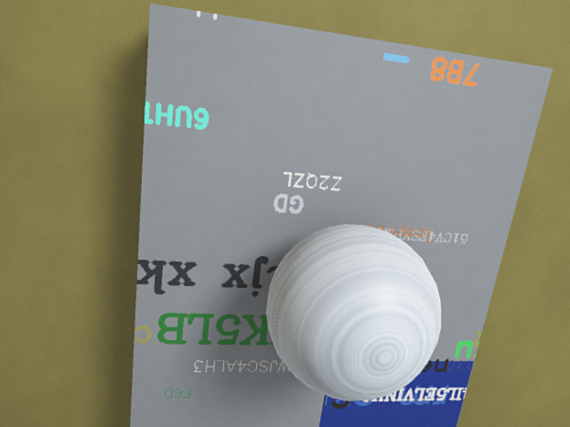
What's the depth to the spot at pixel [474, 165]?
=> 17.9 centimeters.
The ball at pixel [353, 312]: less than 6 centimeters from camera?
=> Nope.
Need depth of the book at pixel [295, 169] from the camera.
=> 16.6 centimeters.
Roughly how far is the ball at pixel [353, 312] from the spot at pixel [88, 272] in the actual scene?
=> 11.8 centimeters.
Which has the larger depth value, the spot at pixel [247, 31] or the spot at pixel [403, 176]?
=> The spot at pixel [403, 176].
